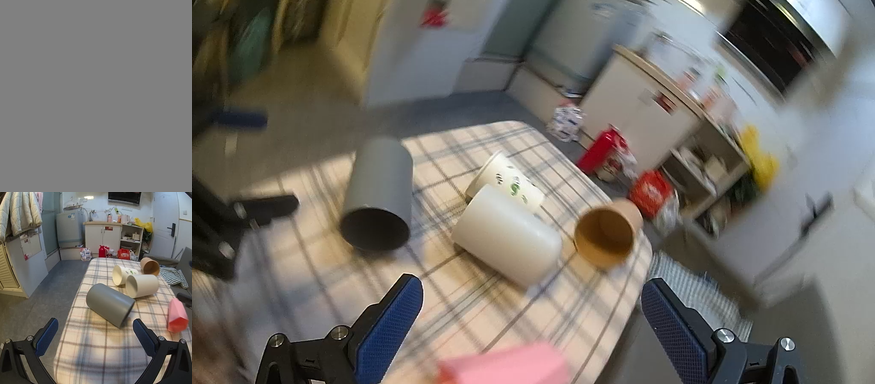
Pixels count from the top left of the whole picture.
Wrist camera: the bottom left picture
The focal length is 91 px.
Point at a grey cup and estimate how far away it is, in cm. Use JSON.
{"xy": [110, 305], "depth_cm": 18.0}
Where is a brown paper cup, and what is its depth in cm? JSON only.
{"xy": [150, 266], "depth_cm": 38.4}
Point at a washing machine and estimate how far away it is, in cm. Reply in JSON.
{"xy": [69, 230], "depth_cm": 141.7}
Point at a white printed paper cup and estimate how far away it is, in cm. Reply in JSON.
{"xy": [123, 276], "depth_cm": 27.9}
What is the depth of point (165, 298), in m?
0.269
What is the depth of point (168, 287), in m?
0.317
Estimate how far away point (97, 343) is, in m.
0.174
